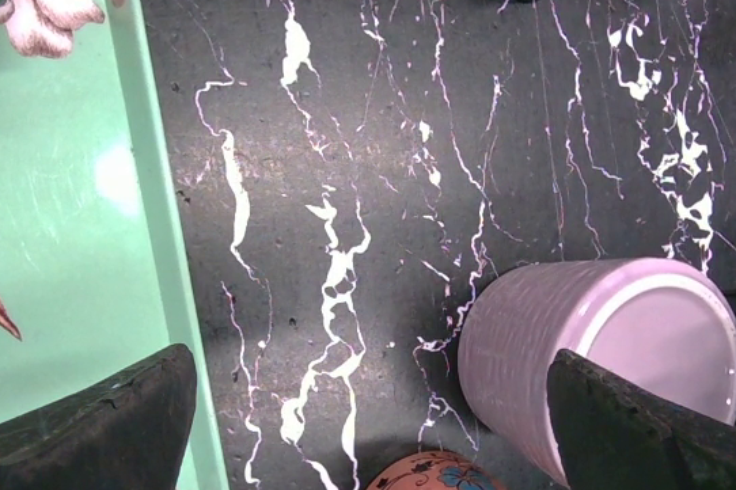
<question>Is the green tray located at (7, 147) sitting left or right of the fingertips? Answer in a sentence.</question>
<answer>With the gripper as reference, the green tray sits to the left.</answer>
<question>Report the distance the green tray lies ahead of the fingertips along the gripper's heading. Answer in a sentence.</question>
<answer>The remaining forward travel before the fingers are even with the green tray is 3.7 inches.</answer>
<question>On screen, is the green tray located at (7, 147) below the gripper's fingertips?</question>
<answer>No.</answer>
